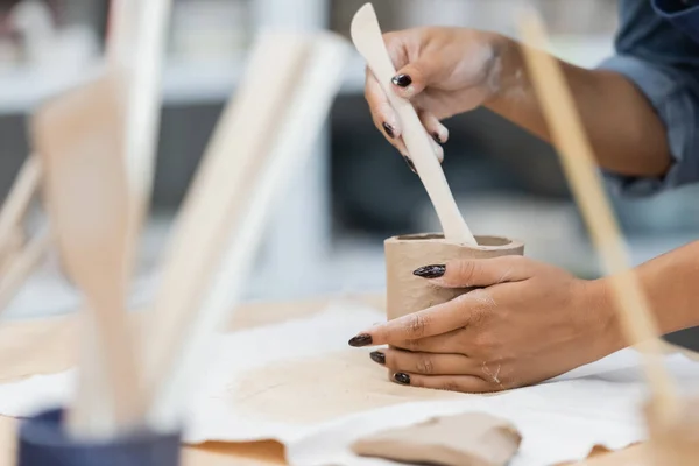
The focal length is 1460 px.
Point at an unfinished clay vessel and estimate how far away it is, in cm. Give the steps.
Location: (430, 254)
Opposite edges: (386, 286), (520, 241)
Size in the image = sqrt((520 - 386)^2 + (286 - 241)^2) = 141 px
True size: about 9.0 cm
Distance from the camera = focal length * true size / size in the image = 1460 * 9.0 / 141 = 93.2 cm
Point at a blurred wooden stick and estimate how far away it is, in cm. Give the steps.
Location: (595, 209)
Opposite edges: (525, 13), (672, 418)
Size in the image = sqrt((672 - 525)^2 + (418 - 13)^2) = 431 px
True size: about 19.5 cm
Distance from the camera = focal length * true size / size in the image = 1460 * 19.5 / 431 = 66.1 cm
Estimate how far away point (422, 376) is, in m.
0.926
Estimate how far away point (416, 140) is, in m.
0.962
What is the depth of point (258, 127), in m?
0.646
